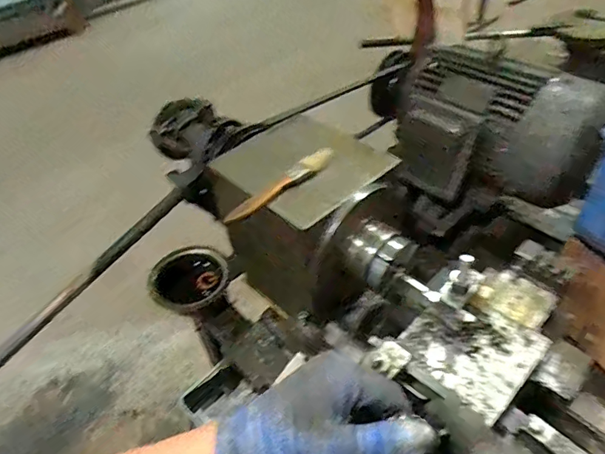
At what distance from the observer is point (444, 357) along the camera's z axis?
1.446ft

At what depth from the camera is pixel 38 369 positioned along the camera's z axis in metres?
1.457

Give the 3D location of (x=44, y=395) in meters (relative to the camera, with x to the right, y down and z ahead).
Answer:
(-0.831, 0.542, 1.458)

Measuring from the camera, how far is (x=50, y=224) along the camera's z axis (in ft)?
3.163

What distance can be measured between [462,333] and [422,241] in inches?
12.42

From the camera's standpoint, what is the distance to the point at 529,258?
554 millimetres

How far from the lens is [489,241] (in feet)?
3.011

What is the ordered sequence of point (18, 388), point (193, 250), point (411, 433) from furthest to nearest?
1. point (18, 388)
2. point (193, 250)
3. point (411, 433)

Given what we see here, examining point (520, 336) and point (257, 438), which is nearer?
point (257, 438)

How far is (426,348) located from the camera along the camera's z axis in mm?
447

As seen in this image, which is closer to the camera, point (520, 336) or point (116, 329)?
point (520, 336)

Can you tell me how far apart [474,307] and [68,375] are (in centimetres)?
147.2

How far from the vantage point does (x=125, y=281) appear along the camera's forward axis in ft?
4.785

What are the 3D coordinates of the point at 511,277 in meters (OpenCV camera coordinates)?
(0.258, 0.063, 0.549)

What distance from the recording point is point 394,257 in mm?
470

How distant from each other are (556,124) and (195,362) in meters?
1.306

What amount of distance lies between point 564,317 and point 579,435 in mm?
125

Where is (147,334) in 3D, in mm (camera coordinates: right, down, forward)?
(-547, 378, 1593)

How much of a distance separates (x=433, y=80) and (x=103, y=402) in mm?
1404

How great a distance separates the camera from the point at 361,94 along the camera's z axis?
0.788 m

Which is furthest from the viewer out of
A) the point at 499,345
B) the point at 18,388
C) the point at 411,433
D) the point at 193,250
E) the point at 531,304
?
the point at 18,388

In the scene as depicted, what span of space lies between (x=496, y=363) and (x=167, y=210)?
455mm
